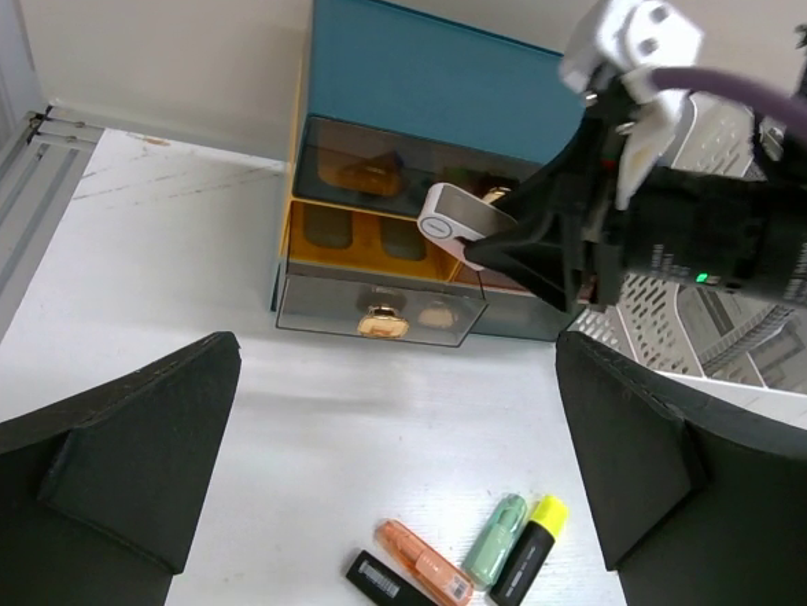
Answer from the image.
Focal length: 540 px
**If the brass drawer knob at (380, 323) were nudged slightly rightward in the image, would it get farther sideways from the yellow cap at (552, 513)?**
no

**Is the claim 'the yellow cap at (552, 513) is not on the right side of the photo' correct?**
no

